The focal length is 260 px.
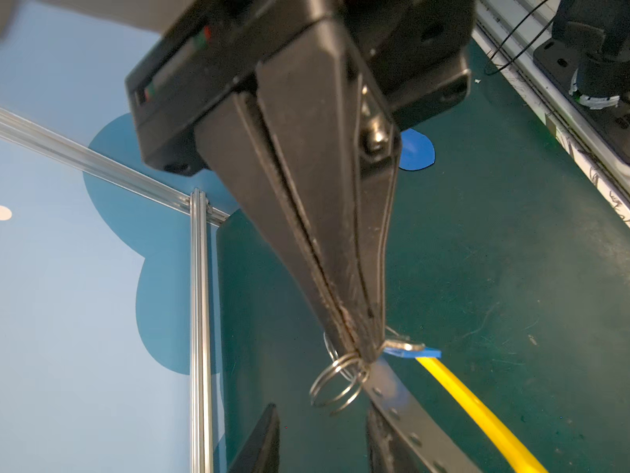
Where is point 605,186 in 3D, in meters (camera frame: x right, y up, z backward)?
(0.334, 0.053, -0.304)

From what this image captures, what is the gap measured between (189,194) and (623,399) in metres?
0.833

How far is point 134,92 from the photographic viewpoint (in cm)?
9.4

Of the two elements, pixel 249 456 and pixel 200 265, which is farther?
pixel 200 265

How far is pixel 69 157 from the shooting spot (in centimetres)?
55.4

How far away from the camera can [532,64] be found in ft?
1.286

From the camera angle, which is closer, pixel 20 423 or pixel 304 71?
pixel 304 71

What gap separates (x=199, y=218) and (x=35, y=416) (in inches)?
17.42

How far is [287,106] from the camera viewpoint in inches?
2.70

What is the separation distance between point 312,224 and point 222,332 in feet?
2.128

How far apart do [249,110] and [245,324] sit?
0.588 m

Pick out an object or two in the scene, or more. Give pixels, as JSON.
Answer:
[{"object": "grey studded strap", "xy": [397, 403]}]

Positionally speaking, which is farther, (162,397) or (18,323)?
(162,397)

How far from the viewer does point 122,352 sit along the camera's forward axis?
478 mm

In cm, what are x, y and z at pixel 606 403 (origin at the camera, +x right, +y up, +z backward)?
(29.4, -15.5, -24.4)

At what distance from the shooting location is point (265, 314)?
0.571 meters

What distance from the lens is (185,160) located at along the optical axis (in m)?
0.100

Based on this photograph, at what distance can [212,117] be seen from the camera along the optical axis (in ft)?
0.261
